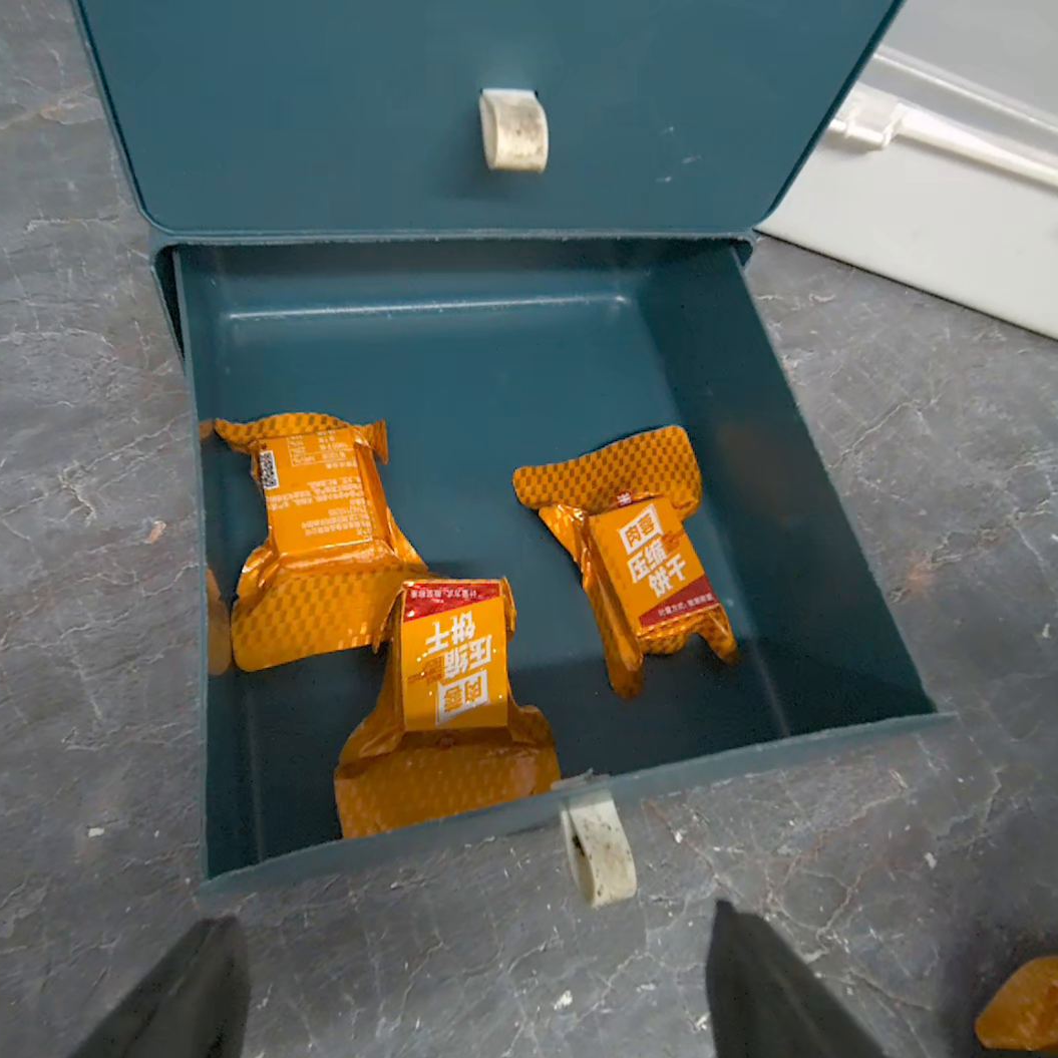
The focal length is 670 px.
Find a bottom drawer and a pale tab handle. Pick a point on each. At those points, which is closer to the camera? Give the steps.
Bottom drawer: pixel (519, 353), depth ≈ 27.9 cm
Pale tab handle: pixel (512, 110), depth ≈ 15.7 cm
Depths: 15.7 < 27.9
Closer to the camera: pale tab handle
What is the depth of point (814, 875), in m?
0.216
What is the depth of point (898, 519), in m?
0.281
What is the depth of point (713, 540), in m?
0.258
